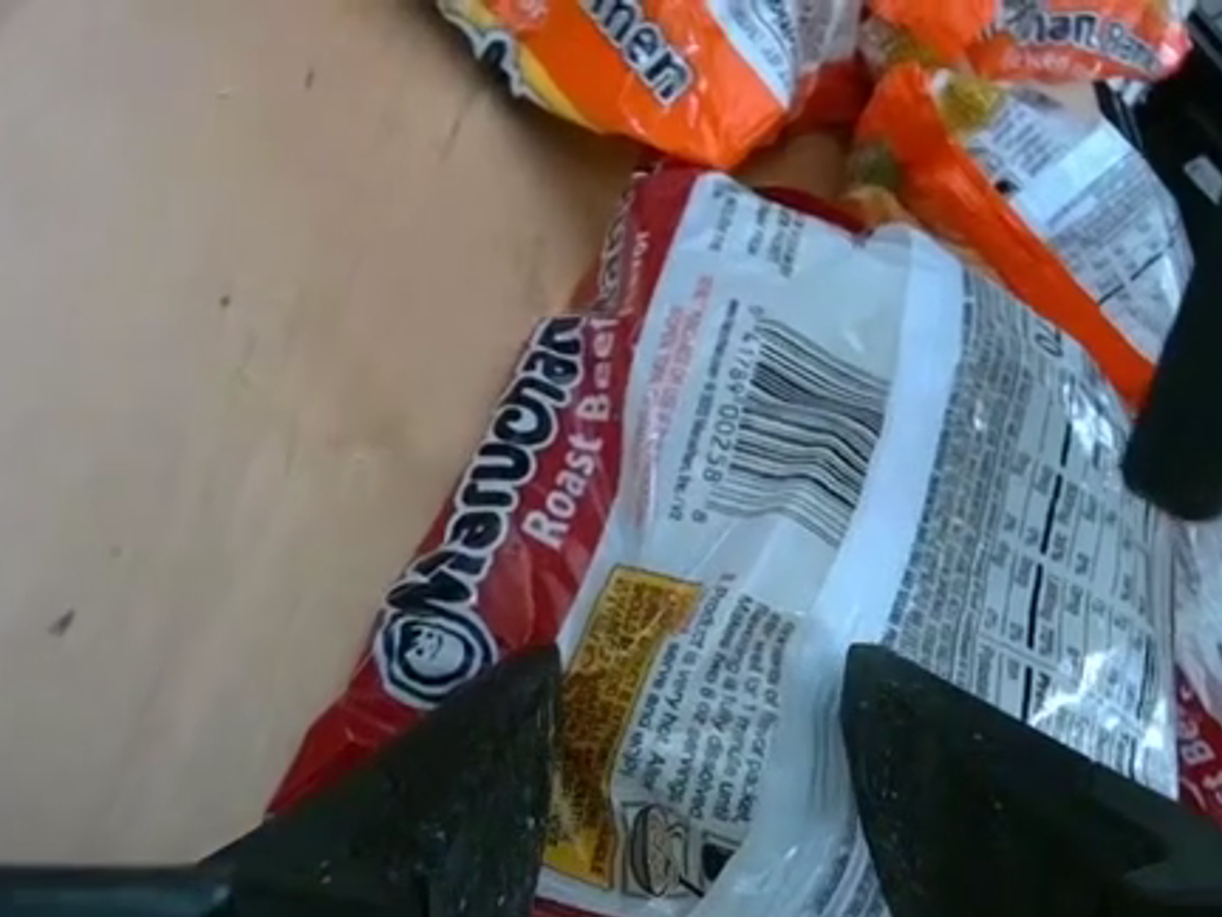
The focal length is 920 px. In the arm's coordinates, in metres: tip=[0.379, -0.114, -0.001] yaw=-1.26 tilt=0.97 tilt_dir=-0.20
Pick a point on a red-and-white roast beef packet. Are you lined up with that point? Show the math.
Red-and-white roast beef packet: pixel (833, 567)
Where the gripper would land, going straight down: (695, 678)
Gap right in the picture ≈ 0.015 m
Gap up in the picture ≈ 0.015 m
Picture right, in the arm's axes = (cos(yaw), sin(yaw)) = (cos(-1.26), sin(-1.26)) = (0.306, -0.952)
Picture up, in the arm's axes = (-sin(yaw), cos(yaw)) = (0.952, 0.306)
Move = gap right * picture right + gap up * picture up = 0.015 * (0.306, -0.952) + 0.015 * (0.952, 0.306) = (0.019, -0.010) m
Goal = tip + move = (0.379, -0.114) + (0.019, -0.010) = (0.398, -0.124) m
Distance to move = sqrt(0.019^2 + (-0.010)^2) = 0.021 m
Lined up (within 0.02 m)? 0.021 >= 0.02, so no
